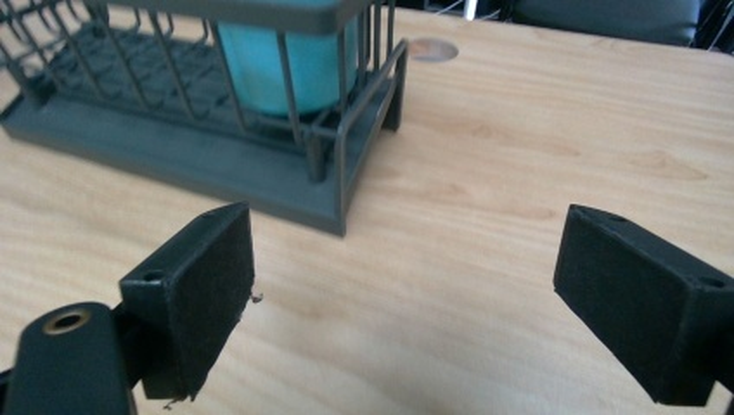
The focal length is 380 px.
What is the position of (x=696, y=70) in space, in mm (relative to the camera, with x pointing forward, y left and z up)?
(296, -262, 109)

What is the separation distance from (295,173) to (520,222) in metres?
0.114

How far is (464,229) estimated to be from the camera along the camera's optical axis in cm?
18.5

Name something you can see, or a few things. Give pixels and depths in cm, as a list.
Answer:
- teal cup (267, 66): 14.9 cm

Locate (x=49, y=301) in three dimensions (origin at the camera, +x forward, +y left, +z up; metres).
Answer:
(0.158, 0.134, -0.040)

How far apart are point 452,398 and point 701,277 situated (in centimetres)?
9.5

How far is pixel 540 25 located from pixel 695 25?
295mm

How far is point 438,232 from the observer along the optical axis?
18.3cm

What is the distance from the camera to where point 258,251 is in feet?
0.578

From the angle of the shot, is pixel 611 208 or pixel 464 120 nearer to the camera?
pixel 611 208

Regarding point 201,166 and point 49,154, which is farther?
point 49,154

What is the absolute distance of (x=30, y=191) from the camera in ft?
0.673

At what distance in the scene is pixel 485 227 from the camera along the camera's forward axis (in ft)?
0.607

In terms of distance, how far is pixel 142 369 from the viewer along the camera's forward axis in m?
0.062

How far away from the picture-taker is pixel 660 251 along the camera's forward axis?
66mm

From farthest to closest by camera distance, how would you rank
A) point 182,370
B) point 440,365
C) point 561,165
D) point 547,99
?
point 547,99 > point 561,165 > point 440,365 > point 182,370

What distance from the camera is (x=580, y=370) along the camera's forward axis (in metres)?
0.138

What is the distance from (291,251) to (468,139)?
0.429ft
